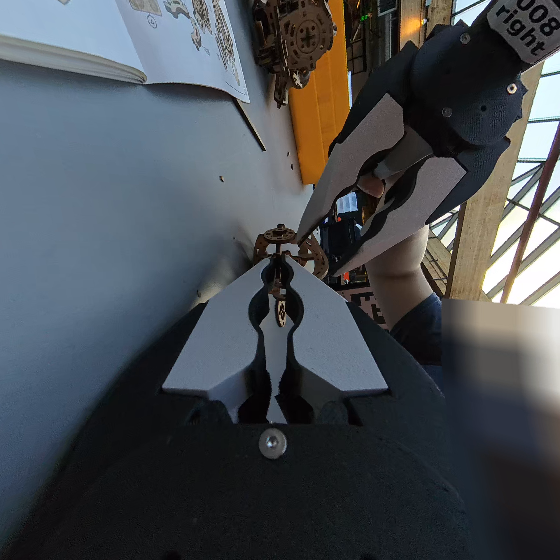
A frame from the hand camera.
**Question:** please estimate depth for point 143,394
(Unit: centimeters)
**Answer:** Depth: 6.4 centimeters.

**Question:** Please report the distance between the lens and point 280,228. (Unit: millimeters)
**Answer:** Roughly 168 millimeters.

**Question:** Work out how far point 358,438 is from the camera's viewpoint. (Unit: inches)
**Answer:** That's 2.0 inches.

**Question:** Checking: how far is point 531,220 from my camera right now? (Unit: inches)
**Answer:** About 151.7 inches.

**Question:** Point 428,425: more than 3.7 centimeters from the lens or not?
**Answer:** Yes

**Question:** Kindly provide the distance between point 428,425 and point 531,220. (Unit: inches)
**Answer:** About 223.3 inches, straight-line.

